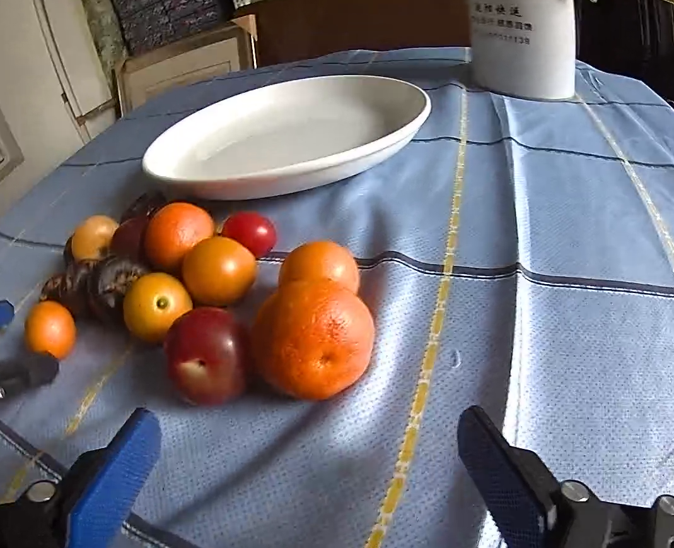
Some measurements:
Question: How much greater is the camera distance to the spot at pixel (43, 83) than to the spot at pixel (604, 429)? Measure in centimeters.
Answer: 90.7

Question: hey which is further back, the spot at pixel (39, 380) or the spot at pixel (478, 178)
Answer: spot at pixel (478, 178)

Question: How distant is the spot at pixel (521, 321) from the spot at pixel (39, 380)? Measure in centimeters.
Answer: 24.5

